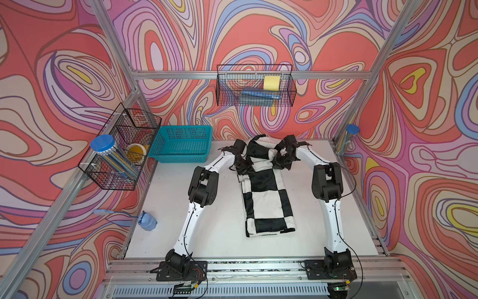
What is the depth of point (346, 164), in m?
1.154
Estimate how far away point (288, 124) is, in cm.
117.1
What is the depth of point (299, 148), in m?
0.807
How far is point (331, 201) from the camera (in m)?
0.659
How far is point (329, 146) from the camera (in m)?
1.205
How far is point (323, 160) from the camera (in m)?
0.702
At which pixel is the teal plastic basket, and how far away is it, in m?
(176, 144), 1.209 m
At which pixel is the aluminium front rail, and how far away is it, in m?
(281, 275), 0.742 m
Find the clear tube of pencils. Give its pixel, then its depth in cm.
(352, 130), 105.4 cm
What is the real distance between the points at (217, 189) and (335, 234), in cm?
45.9
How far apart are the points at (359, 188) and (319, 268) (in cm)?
52.7
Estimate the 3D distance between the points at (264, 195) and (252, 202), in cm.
8.2
